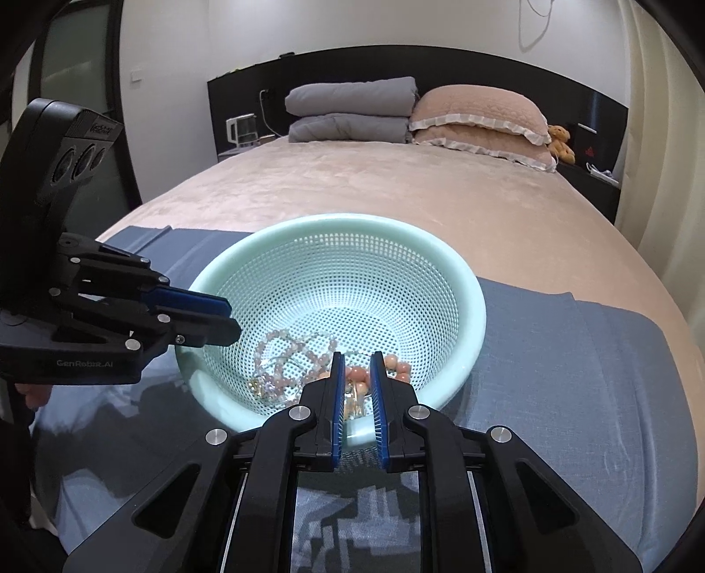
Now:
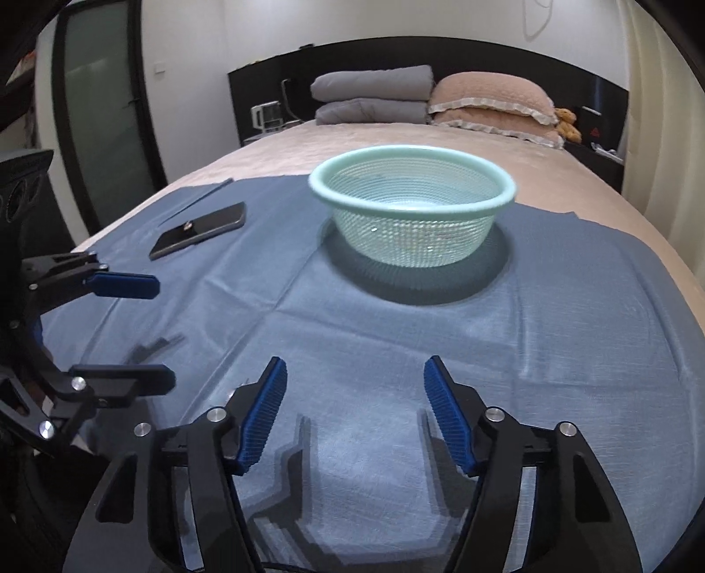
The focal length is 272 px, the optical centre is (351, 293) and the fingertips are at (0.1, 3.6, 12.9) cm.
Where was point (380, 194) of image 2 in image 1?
[313, 281]
